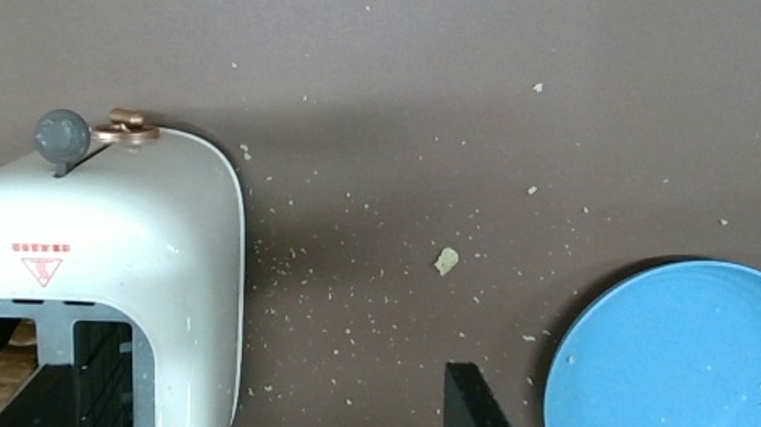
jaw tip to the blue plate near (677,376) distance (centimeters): 40.6
